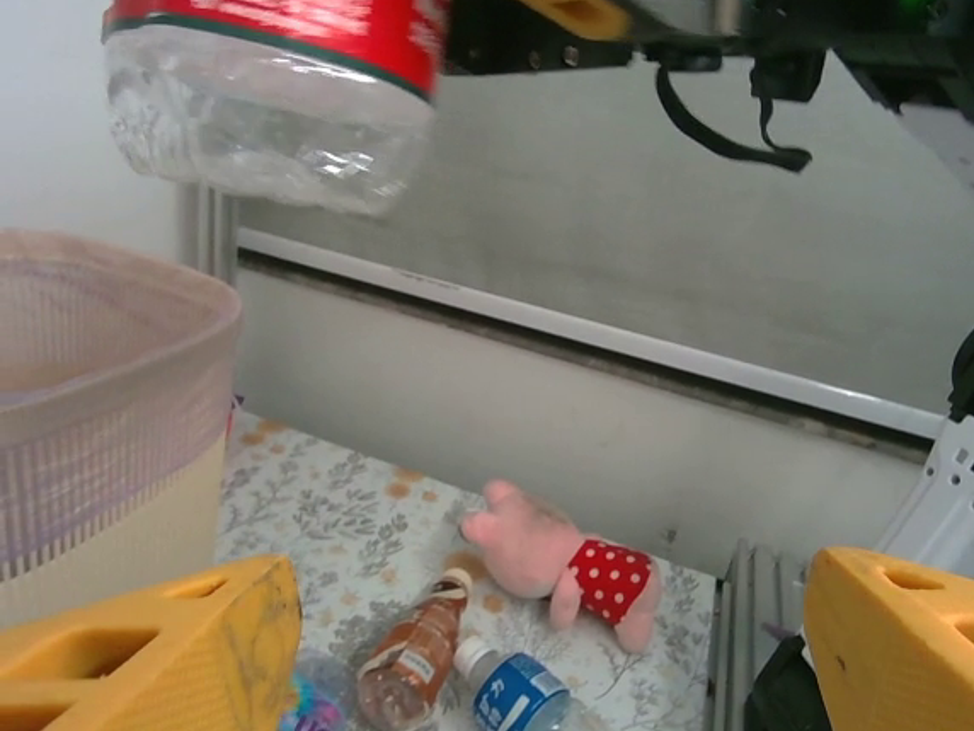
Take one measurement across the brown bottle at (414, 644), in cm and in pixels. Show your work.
True size ≈ 5.2 cm
Edges: (394, 629), (448, 671)
Size in pixels = √((448 − 394)² + (671 − 629)²) = 68 px
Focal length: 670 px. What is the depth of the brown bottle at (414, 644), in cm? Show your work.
Depth = focal length × true size / size in pixels = 670 × 5.2 / 68 = 51.2 cm
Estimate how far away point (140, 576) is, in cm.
41.8
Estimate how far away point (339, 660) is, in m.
0.556
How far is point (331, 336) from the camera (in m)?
0.962
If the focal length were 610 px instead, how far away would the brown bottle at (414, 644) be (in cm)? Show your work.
Depth = focal length × true size / size in pixels = 610 × 5.2 / 68 = 46.6 cm
